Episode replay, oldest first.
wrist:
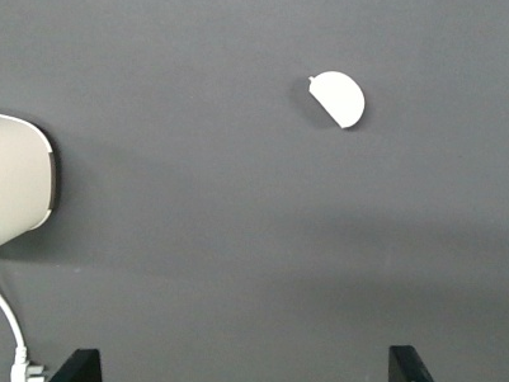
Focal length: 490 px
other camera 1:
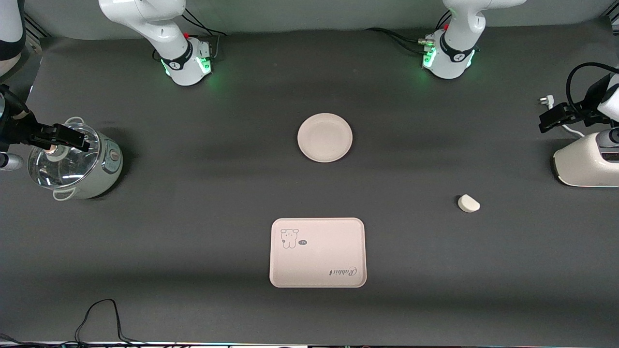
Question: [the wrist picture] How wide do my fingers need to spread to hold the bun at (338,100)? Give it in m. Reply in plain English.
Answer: Around 0.046 meters, I'd say.

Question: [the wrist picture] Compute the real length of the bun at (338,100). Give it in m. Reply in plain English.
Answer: close to 0.065 meters

